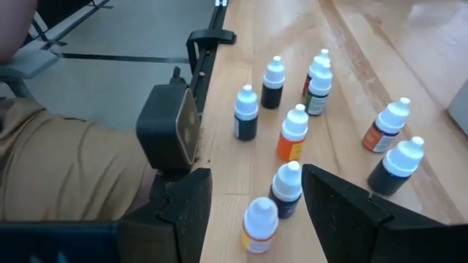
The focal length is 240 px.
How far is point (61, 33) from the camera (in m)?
2.133
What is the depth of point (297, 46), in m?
0.306
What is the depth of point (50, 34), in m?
2.120
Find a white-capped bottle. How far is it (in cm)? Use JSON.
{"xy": [387, 125], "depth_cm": 17.0}
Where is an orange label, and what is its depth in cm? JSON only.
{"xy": [288, 150], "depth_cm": 17.4}
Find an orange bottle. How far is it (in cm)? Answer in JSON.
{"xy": [295, 128], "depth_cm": 16.0}
